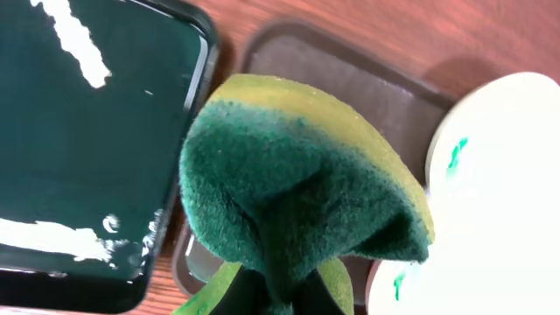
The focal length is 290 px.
What distance is the smaller black tray at (78, 139) from the camera at? I need it in inches. Just the number. Answer: 9.5
Need depth of point (304, 61) from the camera. I need it in inches. Just the number. Answer: 11.0
depth of point (197, 256)
I need it in inches. Just the number. Answer: 11.8
Please report the distance between the lens and point (100, 297). I need it in inches. Just the number. Answer: 10.3
How far does point (120, 209) lie from the point of view of this shot? I need it in inches. Just the number. Answer: 10.4
